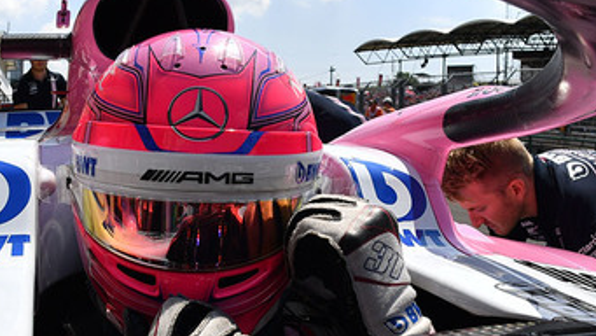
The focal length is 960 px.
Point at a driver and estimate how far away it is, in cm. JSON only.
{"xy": [180, 298], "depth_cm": 84.4}
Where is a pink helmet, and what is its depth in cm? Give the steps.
Position in the image: (193, 175)
Opposite edges: (151, 315), (214, 32)
Apparent size = √((214 - 151)² + (315 - 32)²) = 290 px
Real size ≈ 26.7 cm
Depth = focal length · real size / apparent size = 960 · 26.7 / 290 = 88.4 cm
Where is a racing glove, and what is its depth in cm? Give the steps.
Position in the image: (353, 266)
Opposite edges: (306, 202), (406, 335)
Apparent size = √((406 - 306)² + (335 - 202)²) = 166 px
Real size ≈ 15.5 cm
Depth = focal length · real size / apparent size = 960 · 15.5 / 166 = 89.6 cm
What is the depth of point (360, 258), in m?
0.879
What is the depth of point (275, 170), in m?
0.884
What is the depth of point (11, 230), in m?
1.047
